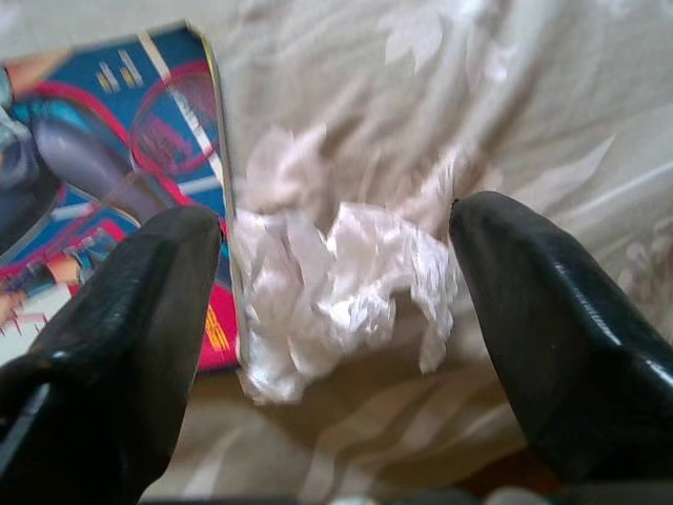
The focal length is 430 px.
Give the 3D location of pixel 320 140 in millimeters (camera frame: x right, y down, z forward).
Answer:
(-7, -49, 195)

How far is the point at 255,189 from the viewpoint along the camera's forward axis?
18.2 centimetres

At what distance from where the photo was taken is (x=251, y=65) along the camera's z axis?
0.21 meters

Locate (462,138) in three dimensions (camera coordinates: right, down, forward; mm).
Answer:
(58, -50, 194)

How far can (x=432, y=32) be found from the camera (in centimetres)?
21.2

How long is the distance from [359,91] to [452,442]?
165 mm

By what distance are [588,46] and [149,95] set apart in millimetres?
213

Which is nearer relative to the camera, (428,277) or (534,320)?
(534,320)

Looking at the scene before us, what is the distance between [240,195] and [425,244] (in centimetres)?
7.9

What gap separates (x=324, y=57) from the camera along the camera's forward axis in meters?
0.21

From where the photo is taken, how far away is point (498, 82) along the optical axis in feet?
0.67

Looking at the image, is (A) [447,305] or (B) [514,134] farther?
(B) [514,134]

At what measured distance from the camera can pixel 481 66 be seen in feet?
0.68

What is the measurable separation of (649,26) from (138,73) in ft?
0.82

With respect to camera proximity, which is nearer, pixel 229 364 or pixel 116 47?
pixel 229 364

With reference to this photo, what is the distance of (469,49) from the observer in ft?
0.69

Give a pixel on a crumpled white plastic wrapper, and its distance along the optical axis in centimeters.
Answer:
(337,289), 16.2 centimeters

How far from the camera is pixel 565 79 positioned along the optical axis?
20.5 centimetres
